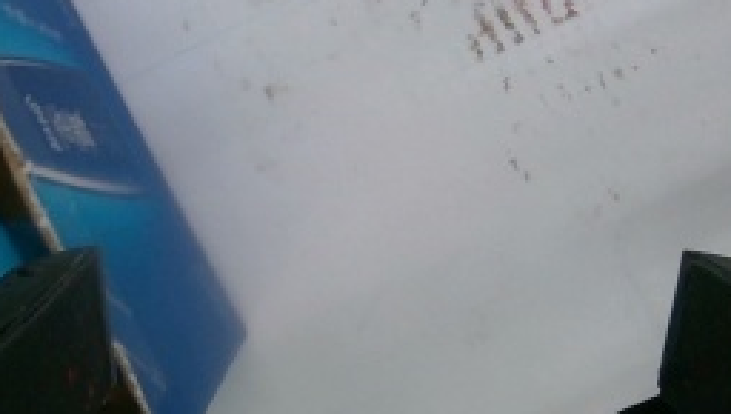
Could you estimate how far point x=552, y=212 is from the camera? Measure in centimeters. Estimated at 38.7 cm.
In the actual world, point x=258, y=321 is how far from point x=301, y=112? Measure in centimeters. They're about 12.7 cm apart.
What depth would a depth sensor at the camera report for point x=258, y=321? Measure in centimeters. I'd estimate 37.2 cm.
